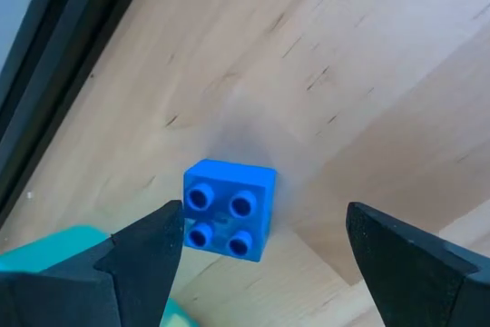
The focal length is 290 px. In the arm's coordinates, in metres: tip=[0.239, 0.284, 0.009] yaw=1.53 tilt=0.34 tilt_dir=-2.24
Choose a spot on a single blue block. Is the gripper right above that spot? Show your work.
Single blue block: pixel (228, 221)
Spot straight below the gripper: (265, 217)
Gap right in the picture ≈ -0.011 m
Gap up in the picture ≈ 0.002 m
Picture right, in the arm's axes = (cos(yaw), sin(yaw)) = (cos(1.53), sin(1.53)) = (0.041, 0.999)
Picture up, in the arm's axes = (-sin(yaw), cos(yaw)) = (-0.999, 0.041)
Move = gap right * picture right + gap up * picture up = -0.011 * (0.041, 0.999) + 0.002 * (-0.999, 0.041) = (-0.002, -0.011) m
Goal = tip + move = (0.239, 0.284) + (-0.002, -0.011) = (0.237, 0.273) m
Distance to move = sqrt((-0.002)^2 + (-0.011)^2) = 0.011 m
Lined up (within 0.02 m)? 0.011 < 0.02, so yes
